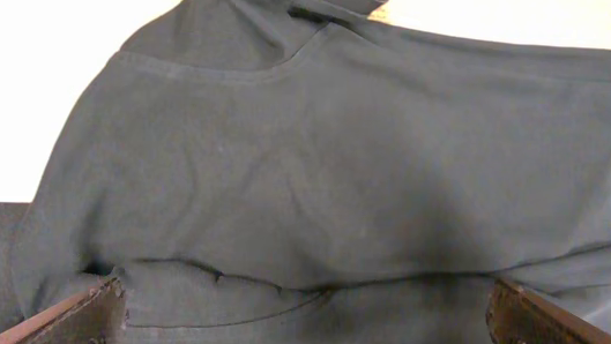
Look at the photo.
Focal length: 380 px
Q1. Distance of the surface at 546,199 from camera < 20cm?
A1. Nope

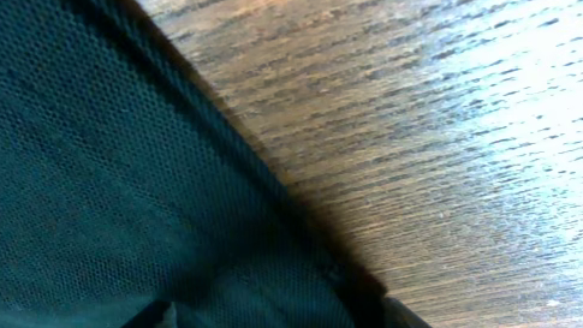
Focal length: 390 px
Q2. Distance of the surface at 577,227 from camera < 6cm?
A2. Nope

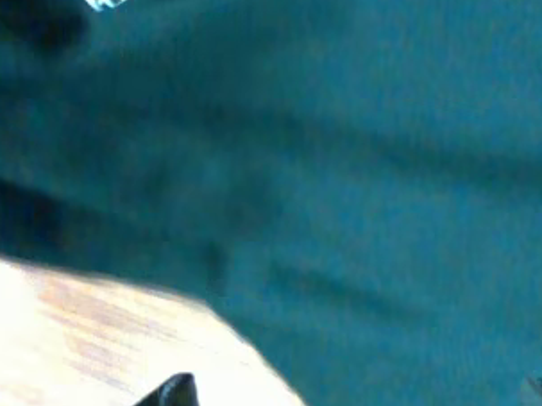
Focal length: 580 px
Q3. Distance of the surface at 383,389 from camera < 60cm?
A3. Yep

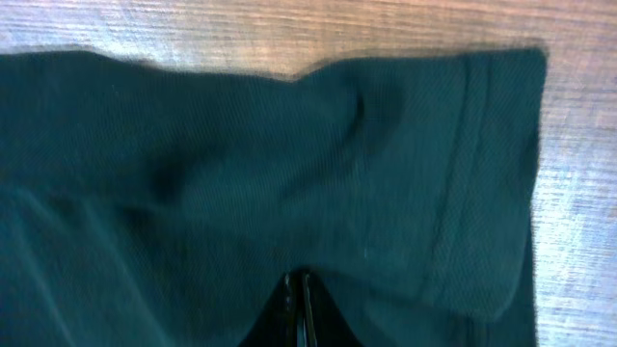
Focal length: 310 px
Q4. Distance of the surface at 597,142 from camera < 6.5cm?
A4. Nope

